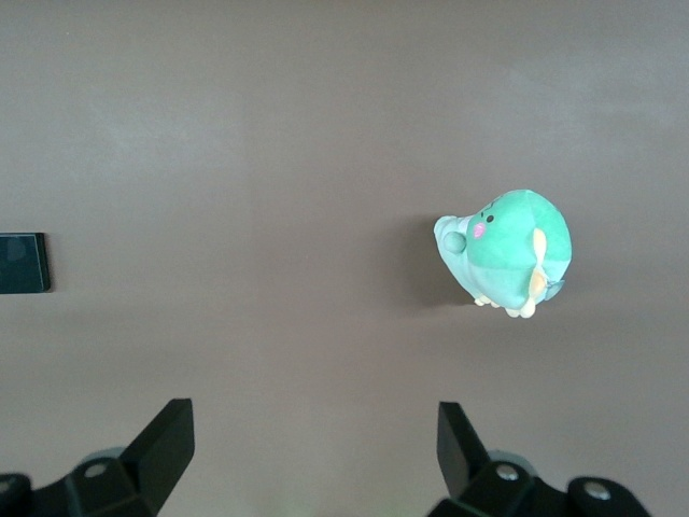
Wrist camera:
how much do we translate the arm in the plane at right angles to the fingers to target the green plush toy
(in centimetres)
Right: 17.3cm, then up: 3.8cm.
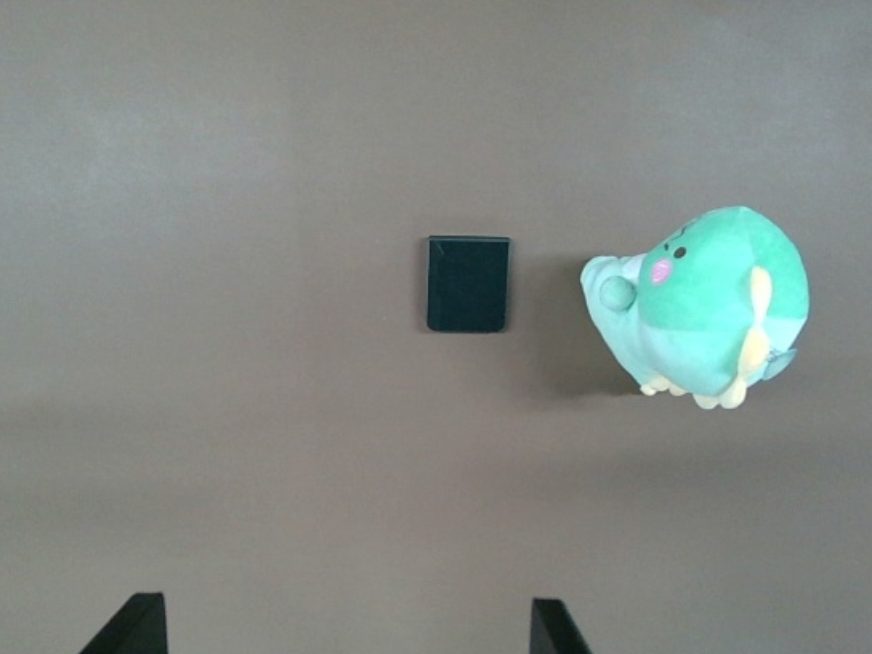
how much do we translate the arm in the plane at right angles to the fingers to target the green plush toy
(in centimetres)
Right: 20.9cm, then up: 8.0cm.
